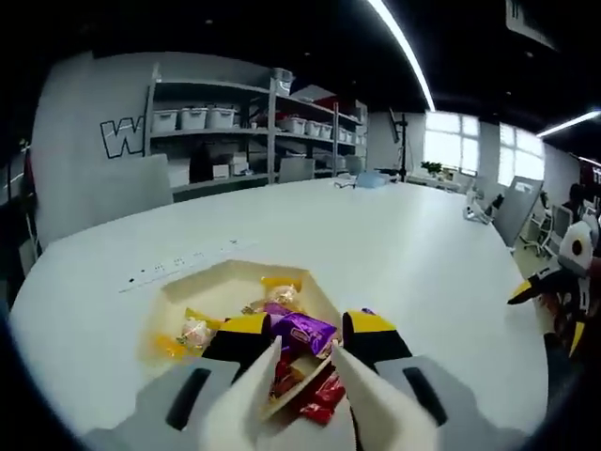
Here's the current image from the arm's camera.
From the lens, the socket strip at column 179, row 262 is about 31 centimeters away.
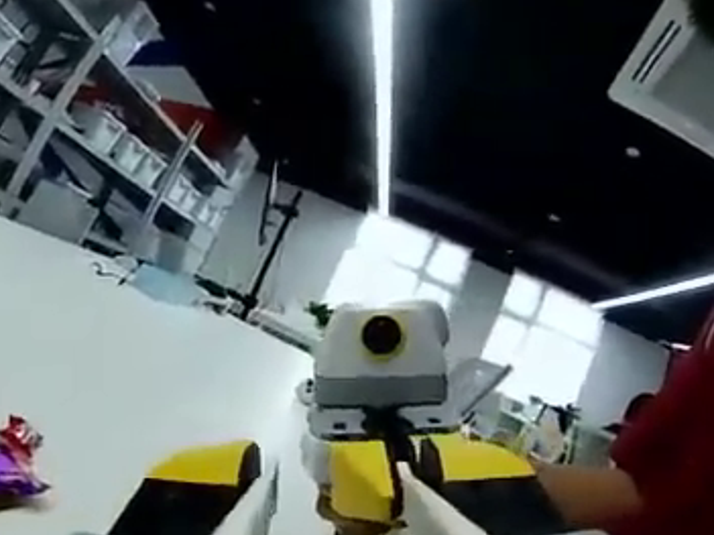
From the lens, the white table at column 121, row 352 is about 55 centimeters away.
